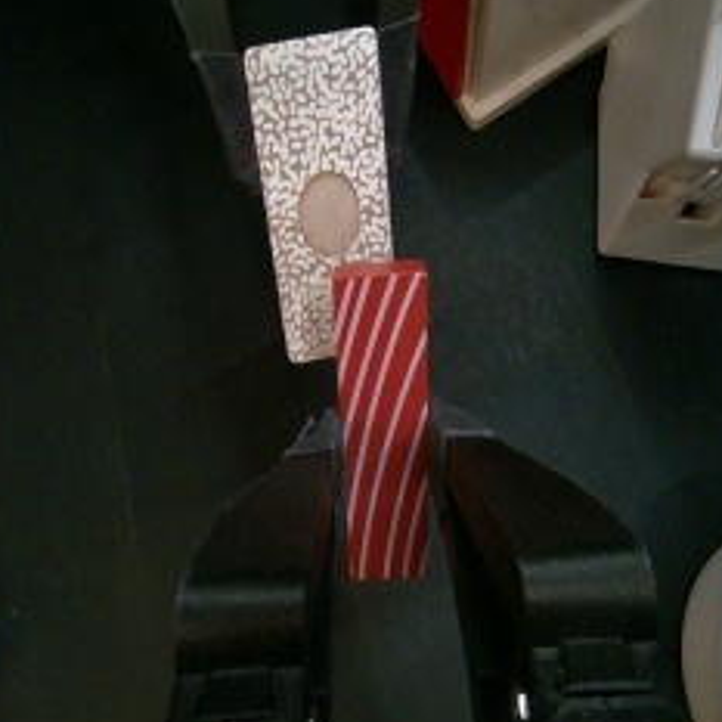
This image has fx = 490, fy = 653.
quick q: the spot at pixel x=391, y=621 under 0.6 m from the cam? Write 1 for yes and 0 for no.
1
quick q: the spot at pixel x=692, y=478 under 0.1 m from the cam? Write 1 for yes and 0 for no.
0
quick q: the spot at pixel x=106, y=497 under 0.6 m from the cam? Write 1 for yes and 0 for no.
1
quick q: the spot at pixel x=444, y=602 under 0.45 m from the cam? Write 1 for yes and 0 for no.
1
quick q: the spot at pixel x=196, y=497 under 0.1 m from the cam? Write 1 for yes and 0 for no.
0
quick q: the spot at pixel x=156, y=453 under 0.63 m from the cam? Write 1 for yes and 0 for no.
1
